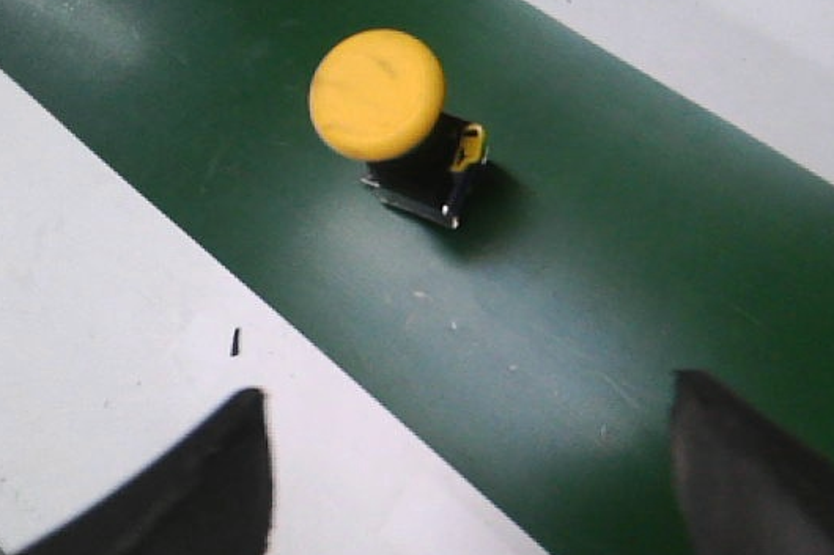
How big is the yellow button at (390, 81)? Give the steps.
Physical size ≈ 3.5 cm
Endpoints: (328, 144), (426, 46)
Apparent size = √((426 − 328)² + (144 − 46)²) = 139 px
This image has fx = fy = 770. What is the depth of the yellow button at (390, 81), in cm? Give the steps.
Depth = focal length × physical size / apparent size = 770 × 3.5 / 139 = 19.4 cm
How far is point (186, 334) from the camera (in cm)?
35.8
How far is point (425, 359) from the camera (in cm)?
26.0
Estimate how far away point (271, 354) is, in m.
0.35
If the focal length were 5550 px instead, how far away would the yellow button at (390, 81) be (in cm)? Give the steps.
Depth = focal length × physical size / apparent size = 5550 × 3.5 / 139 = 139.7 cm
